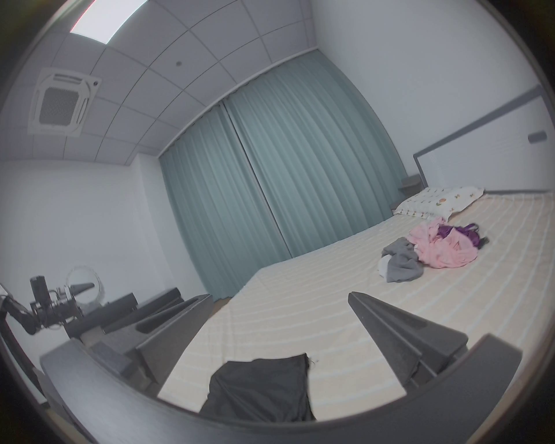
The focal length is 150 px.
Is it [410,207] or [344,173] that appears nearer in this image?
[410,207]

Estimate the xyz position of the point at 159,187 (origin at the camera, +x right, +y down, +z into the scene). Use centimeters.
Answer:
(-207.6, -61.6, 217.7)

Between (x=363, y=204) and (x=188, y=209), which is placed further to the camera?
(x=188, y=209)

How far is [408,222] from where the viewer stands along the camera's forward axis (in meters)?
0.884

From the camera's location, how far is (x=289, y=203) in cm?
176.1

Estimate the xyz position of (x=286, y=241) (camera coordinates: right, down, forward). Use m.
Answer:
(0.106, 0.239, 1.822)

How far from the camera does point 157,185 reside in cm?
215.2

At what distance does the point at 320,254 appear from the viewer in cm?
123.8

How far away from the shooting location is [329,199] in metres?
1.637

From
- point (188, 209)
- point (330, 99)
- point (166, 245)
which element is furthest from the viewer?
point (188, 209)

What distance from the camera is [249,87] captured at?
170.8cm

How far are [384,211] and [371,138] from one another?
0.865 metres

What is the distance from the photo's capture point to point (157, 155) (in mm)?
2254

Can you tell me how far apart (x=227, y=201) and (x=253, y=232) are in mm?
562

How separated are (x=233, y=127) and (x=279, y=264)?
1.895 meters

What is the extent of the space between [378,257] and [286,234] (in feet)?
3.933

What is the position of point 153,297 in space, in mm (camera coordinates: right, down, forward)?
(-1887, 1139, 1717)

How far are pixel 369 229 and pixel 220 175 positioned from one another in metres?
1.932

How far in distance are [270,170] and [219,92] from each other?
1.517 m

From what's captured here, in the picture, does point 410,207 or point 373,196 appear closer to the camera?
point 410,207

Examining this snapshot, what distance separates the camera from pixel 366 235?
1.120 m

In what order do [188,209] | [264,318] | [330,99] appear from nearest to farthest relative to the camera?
[264,318], [330,99], [188,209]

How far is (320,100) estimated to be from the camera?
1503mm
